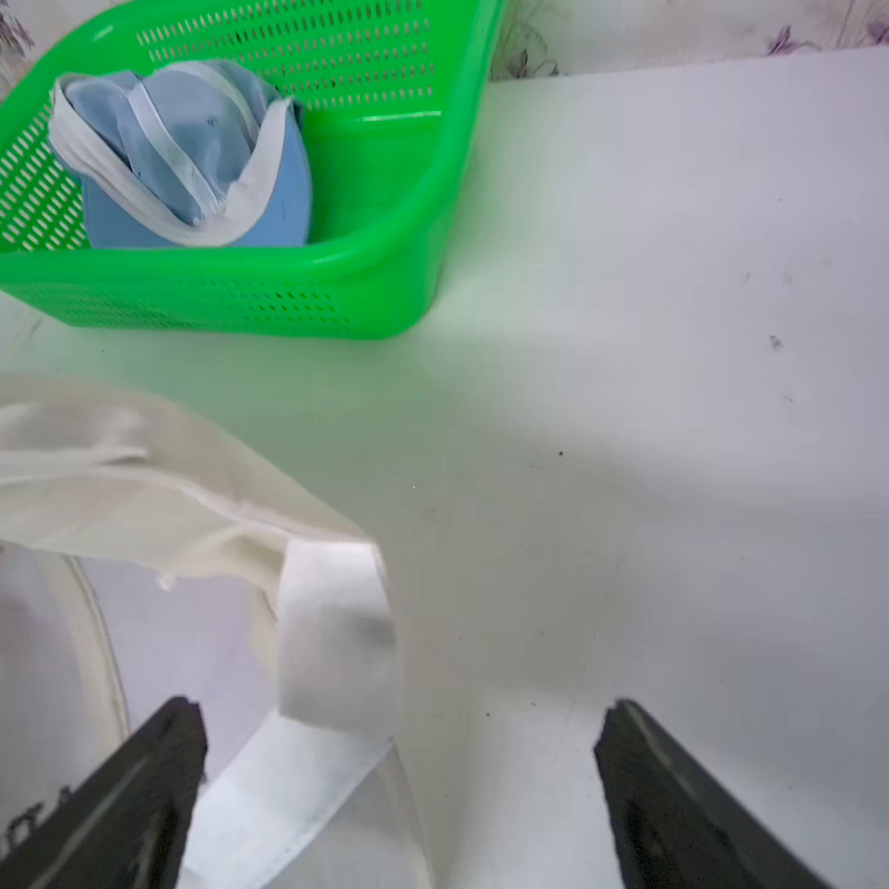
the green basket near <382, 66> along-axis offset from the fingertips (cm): 37.7
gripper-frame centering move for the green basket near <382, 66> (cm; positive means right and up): (-0.9, 15.4)
